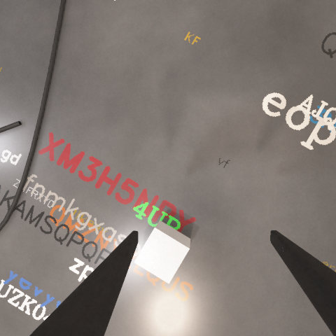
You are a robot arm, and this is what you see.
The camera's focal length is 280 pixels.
Check whether the point at 171,21 lies at a greater depth than the cube located at 164,251. Yes or no?
Answer:
Yes
Work out how far the point at 140,66 is from the camera's viewpoint. Measure in cm.
Answer:
24
What's the range from the camera to the point at 214,228 in cm?
Answer:
23
How far into the scene is the point at 140,22, counting from the camera in cm?
Answer:
24
How far does the point at 246,200 lie from the point of view of this shot in cm?
Answer:
23
The point at 180,36 is less than 40 centimeters from camera, true? Yes or no?
Answer:
Yes
